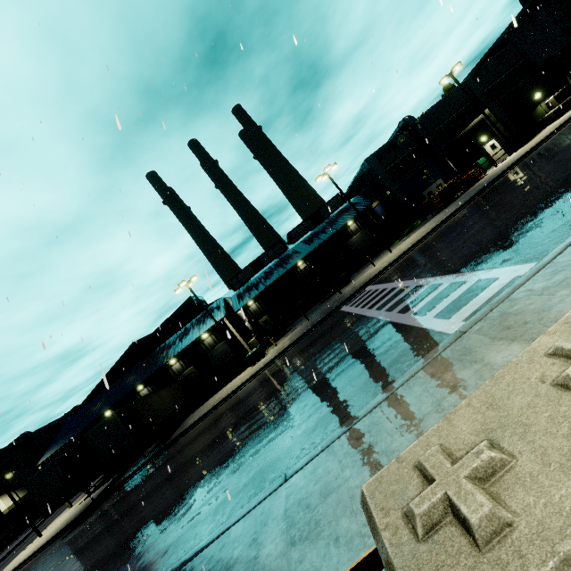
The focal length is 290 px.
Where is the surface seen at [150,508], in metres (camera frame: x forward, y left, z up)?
(11.83, 5.60, -9.22)

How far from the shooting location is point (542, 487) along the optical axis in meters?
1.12

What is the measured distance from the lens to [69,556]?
14.2m

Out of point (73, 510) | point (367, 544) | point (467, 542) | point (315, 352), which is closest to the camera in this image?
point (467, 542)

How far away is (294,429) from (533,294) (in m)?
6.91

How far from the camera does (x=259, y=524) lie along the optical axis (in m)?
5.41

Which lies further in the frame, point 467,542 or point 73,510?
point 73,510

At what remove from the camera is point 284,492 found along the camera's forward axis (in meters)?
5.75

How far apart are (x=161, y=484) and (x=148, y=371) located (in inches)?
735

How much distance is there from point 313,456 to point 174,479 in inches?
406

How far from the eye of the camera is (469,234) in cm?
1415

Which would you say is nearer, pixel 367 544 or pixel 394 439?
pixel 367 544

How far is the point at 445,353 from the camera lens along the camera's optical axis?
6008 mm

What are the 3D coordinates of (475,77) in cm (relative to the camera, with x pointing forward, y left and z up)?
(3566, -2379, 2602)

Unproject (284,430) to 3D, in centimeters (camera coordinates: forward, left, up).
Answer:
(915, 4, -465)

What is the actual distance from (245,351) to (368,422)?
30744 millimetres

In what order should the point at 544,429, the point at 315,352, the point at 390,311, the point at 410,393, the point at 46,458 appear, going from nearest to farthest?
1. the point at 544,429
2. the point at 410,393
3. the point at 390,311
4. the point at 315,352
5. the point at 46,458

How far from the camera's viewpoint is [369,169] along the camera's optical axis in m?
35.3

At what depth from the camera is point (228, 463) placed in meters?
10.0

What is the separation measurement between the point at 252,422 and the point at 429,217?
29637 millimetres

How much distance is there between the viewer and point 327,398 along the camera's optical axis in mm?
8938

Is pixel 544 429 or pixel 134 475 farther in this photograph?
pixel 134 475

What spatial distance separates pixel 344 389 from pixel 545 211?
9.14 meters
